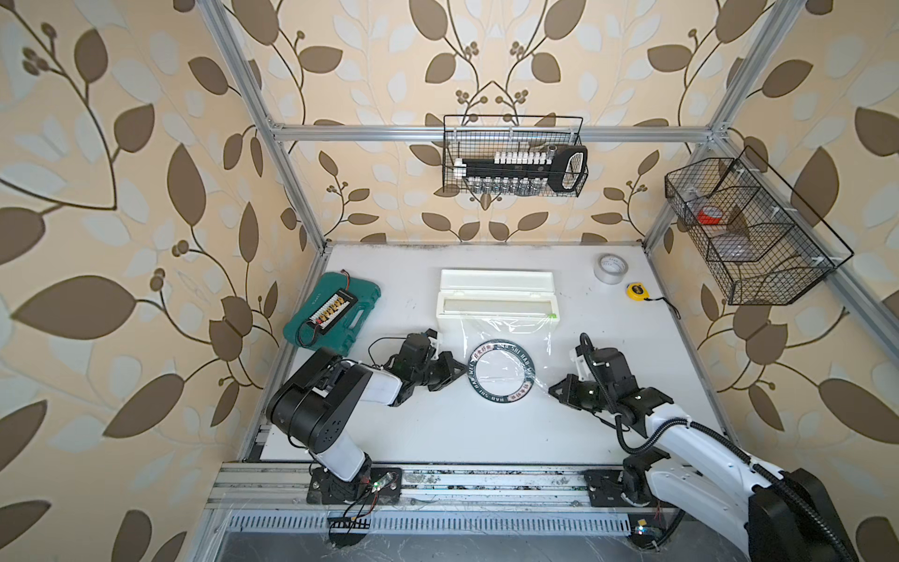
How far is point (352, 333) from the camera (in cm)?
95.9
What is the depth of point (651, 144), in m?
0.966
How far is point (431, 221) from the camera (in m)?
1.189
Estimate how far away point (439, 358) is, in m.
0.845
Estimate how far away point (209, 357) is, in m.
0.753
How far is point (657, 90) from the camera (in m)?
0.859
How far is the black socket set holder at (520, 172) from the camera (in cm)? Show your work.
True size ≈ 10.4 cm
Opposite edges: (520, 152), (520, 193)
Size in pixels = 193 − 152 = 41 px
Focal length ≈ 340 px
Depth = focal length × true size ÷ size in pixels = 340 × 10.4 ÷ 41 = 86.2 cm
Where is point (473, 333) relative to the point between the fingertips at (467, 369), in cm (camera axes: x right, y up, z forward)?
1.7, 9.2, 2.0
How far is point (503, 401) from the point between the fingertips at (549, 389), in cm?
11.9
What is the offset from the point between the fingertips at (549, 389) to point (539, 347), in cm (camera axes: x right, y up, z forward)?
-0.7, 8.9, 8.3
